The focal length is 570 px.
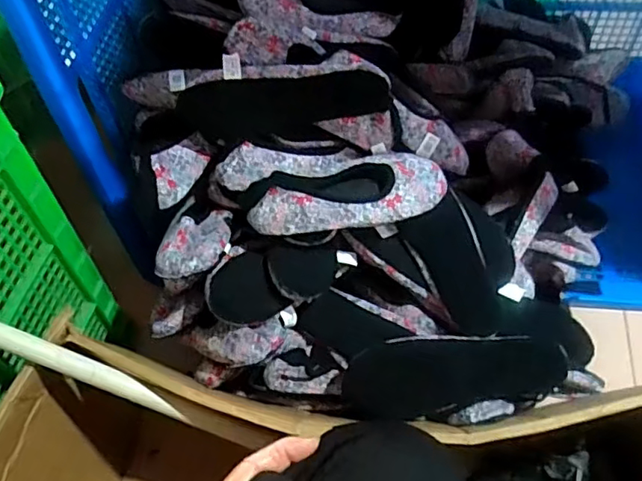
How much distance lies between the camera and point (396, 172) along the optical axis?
29.25 inches

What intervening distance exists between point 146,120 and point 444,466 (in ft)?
2.056

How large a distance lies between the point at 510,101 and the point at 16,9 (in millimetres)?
709

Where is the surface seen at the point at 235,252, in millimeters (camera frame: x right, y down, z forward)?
(-113, 15, 753)

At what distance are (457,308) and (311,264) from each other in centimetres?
19.5

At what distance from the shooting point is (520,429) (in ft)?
1.880

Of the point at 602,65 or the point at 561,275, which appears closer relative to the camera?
the point at 561,275

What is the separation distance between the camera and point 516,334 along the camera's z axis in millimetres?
701

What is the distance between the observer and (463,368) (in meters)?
0.684

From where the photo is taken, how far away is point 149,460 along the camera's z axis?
83.5 centimetres

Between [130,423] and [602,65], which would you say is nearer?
[130,423]

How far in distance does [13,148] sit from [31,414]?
292 mm

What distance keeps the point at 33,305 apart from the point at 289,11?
1.720 feet

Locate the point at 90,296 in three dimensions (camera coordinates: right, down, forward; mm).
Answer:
(-332, 81, 823)

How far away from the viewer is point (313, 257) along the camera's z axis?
75.6 cm

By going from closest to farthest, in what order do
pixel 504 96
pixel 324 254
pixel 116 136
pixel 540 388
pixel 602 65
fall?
pixel 540 388 < pixel 324 254 < pixel 116 136 < pixel 504 96 < pixel 602 65

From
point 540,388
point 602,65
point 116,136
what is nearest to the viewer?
point 540,388

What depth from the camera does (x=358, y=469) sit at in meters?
0.453

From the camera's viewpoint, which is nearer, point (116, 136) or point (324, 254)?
point (324, 254)

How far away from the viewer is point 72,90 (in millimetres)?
734

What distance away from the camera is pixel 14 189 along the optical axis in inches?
25.36

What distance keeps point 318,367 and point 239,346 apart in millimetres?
111

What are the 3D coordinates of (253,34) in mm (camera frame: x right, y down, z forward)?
(-89, -273, 759)
